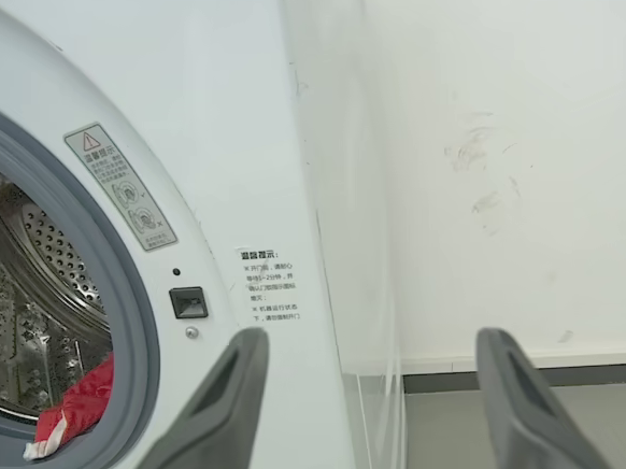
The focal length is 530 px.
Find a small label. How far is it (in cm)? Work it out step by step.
Position in the image: (96, 151)
Opposite edges: (80, 129), (164, 244)
Size in the image = sqrt((164 - 80)^2 + (244 - 129)^2) = 142 px
Actual size: about 8.3 cm
Distance = focal length * actual size / size in the image = 530 * 8.3 / 142 = 31.0 cm
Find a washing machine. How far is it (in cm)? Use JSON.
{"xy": [34, 175], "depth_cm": 32.9}
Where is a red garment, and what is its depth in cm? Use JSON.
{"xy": [62, 423], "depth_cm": 49.6}
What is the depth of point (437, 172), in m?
0.909
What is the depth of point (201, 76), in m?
0.277
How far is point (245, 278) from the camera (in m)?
0.325
